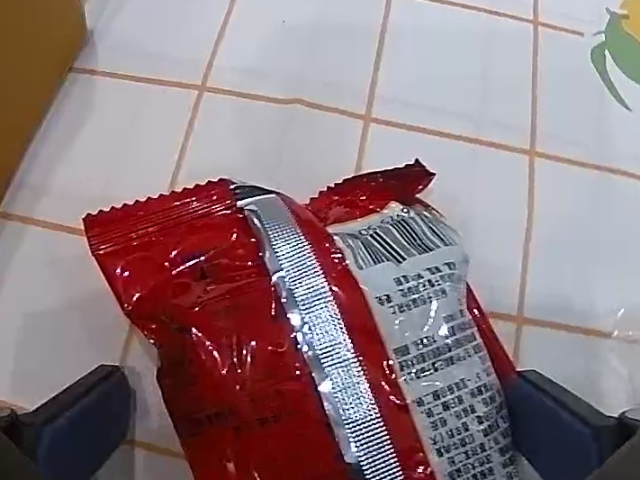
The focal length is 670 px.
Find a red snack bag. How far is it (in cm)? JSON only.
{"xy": [333, 443], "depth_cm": 12.3}
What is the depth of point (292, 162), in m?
0.177
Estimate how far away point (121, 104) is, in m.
0.182
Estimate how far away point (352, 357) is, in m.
0.129
